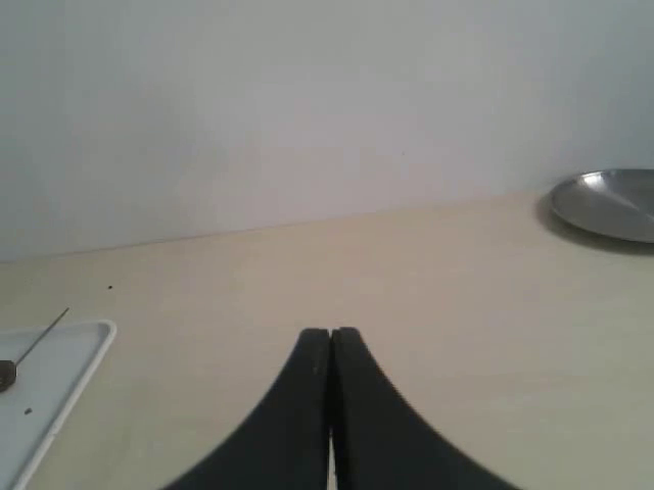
Which object has the greater depth, the surface at (591,349) or the surface at (496,70)?
=> The surface at (496,70), I'd say.
Which object has the greater depth, the surface at (587,93) or the surface at (348,298)?
=> The surface at (587,93), I'd say.
Checking: how far is the surface at (591,349) from the surface at (587,93)? Round it.
=> Straight line: 34 cm.
Find the distance between the surface at (127,183) and the camera. Round it.
=> Its depth is about 65 cm.
